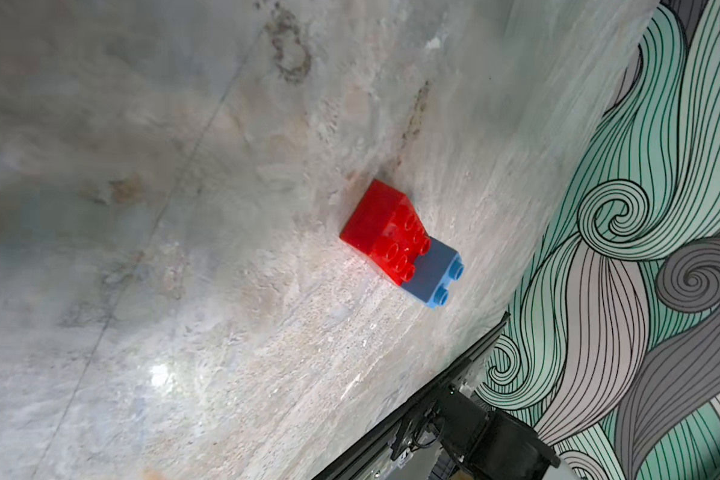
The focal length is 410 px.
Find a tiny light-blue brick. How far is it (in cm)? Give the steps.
Position in the image: (436, 265)
Opposite edges: (420, 300), (449, 247)
Span in pixels = √((449 − 420)² + (300 − 247)²) = 60 px
Real span ≈ 3.1 cm
Distance from the camera = focal length × real span / span in pixels = 410 × 3.1 / 60 = 21.2 cm
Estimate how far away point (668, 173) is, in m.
0.608
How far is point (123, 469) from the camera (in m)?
0.147
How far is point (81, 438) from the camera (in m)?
0.126
